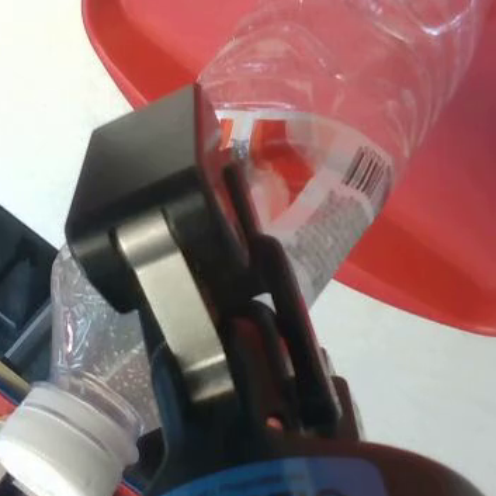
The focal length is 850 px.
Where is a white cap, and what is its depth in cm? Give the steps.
Pixel: (66, 451)
Edges: (11, 415), (116, 485)
Apparent size = √((116 - 11)² + (485 - 415)²) = 126 px
True size ≈ 4.8 cm
Distance from the camera = focal length · true size / apparent size = 850 · 4.8 / 126 = 32.4 cm
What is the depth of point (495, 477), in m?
0.520
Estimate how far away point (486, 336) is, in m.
0.410
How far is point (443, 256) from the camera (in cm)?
39.7
